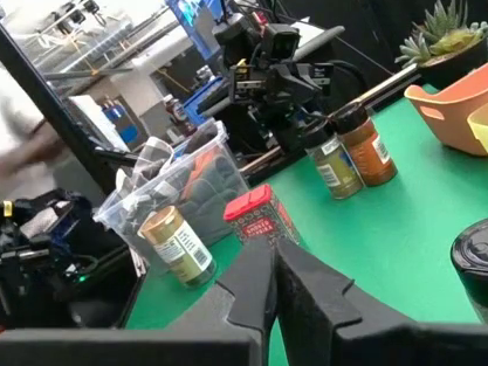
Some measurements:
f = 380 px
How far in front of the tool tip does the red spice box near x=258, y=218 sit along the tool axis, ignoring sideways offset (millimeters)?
Looks like 332 mm.
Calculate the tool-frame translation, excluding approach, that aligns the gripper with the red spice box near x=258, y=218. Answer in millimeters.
It's 15 mm right and 146 mm down in the gripper's frame.
